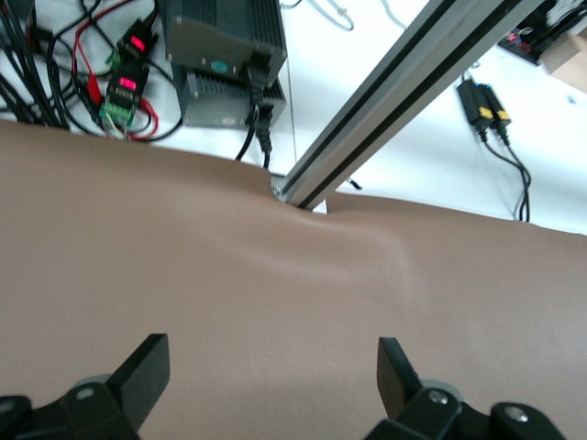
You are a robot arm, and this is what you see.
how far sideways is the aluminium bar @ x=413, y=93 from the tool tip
right by 9.2cm
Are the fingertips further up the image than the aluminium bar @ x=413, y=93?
no
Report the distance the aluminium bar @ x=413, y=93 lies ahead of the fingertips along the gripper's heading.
9.9cm
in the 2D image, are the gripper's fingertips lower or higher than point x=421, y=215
lower
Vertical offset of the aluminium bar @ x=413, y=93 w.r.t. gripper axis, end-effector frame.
up by 14.7cm
